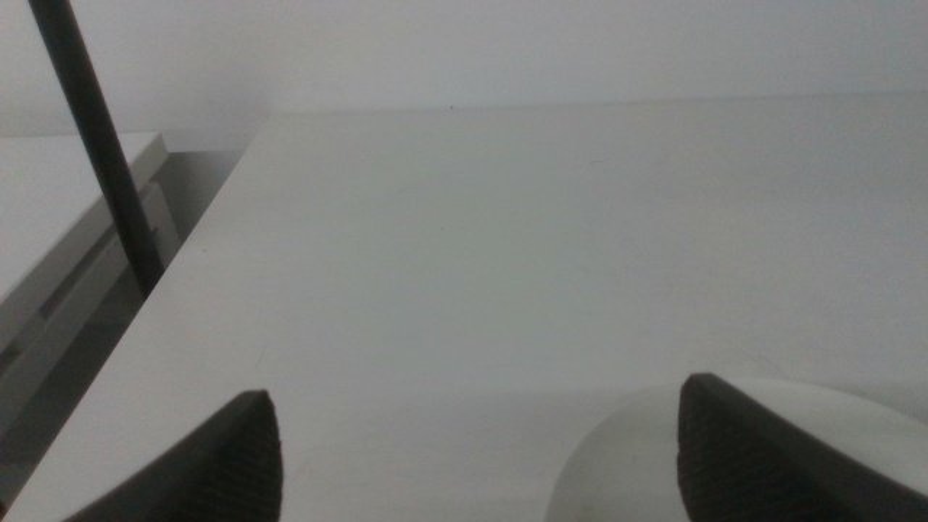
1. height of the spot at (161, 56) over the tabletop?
It's 63 mm up.
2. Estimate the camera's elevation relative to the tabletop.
The camera is at 220 mm.
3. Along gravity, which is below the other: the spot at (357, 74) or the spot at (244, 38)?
The spot at (357, 74) is lower.
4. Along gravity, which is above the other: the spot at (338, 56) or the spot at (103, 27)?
The spot at (103, 27) is higher.
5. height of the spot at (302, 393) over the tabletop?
Its height is 0 mm.
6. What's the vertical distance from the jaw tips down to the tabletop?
I'd estimate 131 mm.
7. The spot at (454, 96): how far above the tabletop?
Its height is 16 mm.
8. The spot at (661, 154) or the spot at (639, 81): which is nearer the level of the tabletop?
It's the spot at (661, 154).
